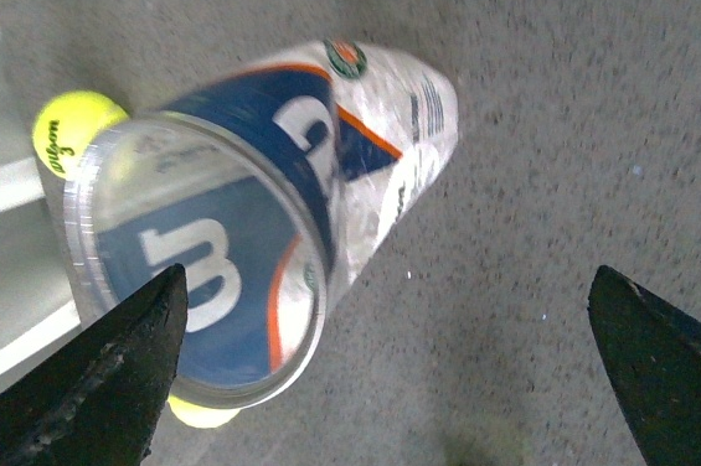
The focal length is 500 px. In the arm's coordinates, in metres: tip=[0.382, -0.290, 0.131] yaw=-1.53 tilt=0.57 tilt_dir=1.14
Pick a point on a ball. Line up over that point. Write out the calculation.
Ball: at (75, 115)
Going straight down, the gripper lands at: (536, 137)
Error right in the image ~ -0.303 m
Error up in the image ~ -0.006 m (measured parallel to the ground, though from here the point appears above the landing spot)
Image right, in the arm's axes = (cos(yaw), sin(yaw)) = (cos(-1.53), sin(-1.53)) = (0.041, -0.999)
Image up, in the arm's axes = (-sin(yaw), cos(yaw)) = (0.999, 0.041)
Move = error right * image right + error up * image up = -0.303 * (0.041, -0.999) + (-0.006) * (0.999, 0.041) = (-0.018, 0.302) m
New position = tip + move = (0.382, -0.290) + (-0.018, 0.302) = (0.364, 0.012) m
Length of the move = sqrt((-0.018)**2 + 0.302**2) = 0.303 m
Lined up to begin with (within 0.02 m)? 0.303 >= 0.02, so no
